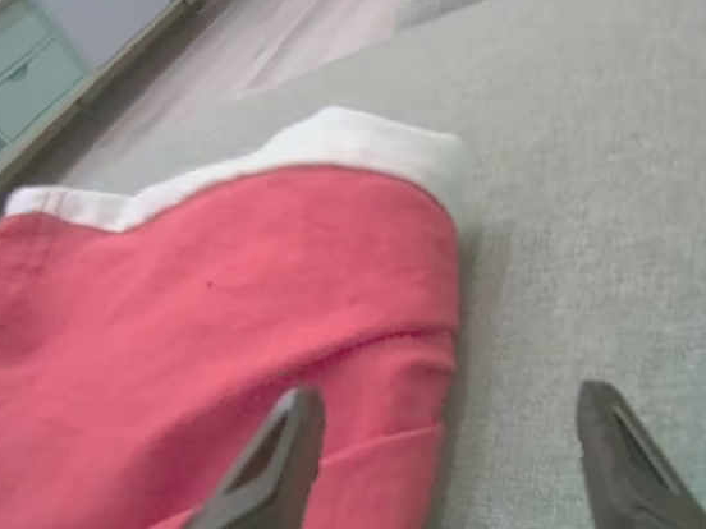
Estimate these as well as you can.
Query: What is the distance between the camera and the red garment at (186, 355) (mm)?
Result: 151 mm, roughly.
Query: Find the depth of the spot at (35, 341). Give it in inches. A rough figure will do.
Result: I'd estimate 8 in.
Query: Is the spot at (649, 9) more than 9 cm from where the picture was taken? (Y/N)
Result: Y
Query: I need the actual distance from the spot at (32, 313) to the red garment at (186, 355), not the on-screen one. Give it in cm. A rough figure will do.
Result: 7 cm
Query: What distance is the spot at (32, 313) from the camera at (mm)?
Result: I'd estimate 198 mm.
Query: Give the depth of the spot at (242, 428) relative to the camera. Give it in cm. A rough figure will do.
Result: Estimated at 14 cm.
